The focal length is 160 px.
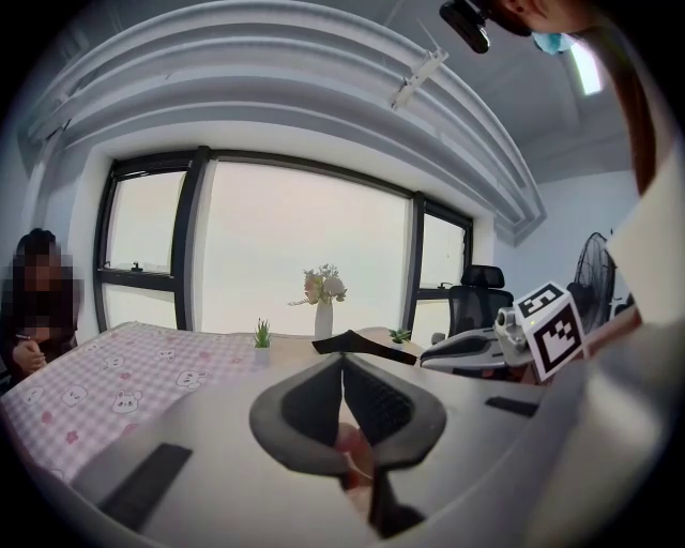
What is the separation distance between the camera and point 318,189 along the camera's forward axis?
108.0cm

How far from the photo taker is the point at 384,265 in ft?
4.262

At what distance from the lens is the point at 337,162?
99.3cm

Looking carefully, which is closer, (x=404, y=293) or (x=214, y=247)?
(x=214, y=247)

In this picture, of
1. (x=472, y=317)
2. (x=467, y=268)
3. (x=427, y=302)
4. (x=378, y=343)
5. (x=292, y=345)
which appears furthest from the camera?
(x=427, y=302)

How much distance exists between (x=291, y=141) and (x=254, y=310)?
1.100 metres

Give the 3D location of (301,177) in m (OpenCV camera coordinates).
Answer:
(-0.291, -0.683, 1.032)

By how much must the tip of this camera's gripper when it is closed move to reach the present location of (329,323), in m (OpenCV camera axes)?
(-0.062, 0.154, 0.534)

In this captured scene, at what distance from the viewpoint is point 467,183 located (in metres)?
1.164

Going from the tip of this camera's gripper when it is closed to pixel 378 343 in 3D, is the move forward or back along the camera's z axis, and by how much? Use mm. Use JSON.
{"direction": "forward", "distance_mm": 564}

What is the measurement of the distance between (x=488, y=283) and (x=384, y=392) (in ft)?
4.825

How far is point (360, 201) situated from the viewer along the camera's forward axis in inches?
46.89

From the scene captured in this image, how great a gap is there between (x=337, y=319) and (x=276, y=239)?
0.723 m

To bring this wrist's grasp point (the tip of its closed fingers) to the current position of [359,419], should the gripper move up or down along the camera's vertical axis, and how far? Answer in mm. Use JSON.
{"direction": "down", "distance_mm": 43}

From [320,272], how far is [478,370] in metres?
0.574

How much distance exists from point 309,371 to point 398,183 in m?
1.440

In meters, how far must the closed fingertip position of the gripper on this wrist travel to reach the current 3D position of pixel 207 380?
0.491

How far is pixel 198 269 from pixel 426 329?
1.958 m

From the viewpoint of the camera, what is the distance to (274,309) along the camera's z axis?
40.88 inches

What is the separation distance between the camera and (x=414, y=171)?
38.43 inches

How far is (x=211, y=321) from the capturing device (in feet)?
2.967

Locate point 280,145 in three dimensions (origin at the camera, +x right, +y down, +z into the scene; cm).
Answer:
(-38.0, -79.6, 81.3)

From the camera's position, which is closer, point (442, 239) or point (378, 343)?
point (378, 343)

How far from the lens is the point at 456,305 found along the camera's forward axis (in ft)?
3.679

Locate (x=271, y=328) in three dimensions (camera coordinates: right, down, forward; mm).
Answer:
(-491, 381, 1037)

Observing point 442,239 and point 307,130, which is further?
point 442,239

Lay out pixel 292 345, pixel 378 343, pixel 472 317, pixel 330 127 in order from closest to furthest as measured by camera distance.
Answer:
1. pixel 292 345
2. pixel 378 343
3. pixel 330 127
4. pixel 472 317
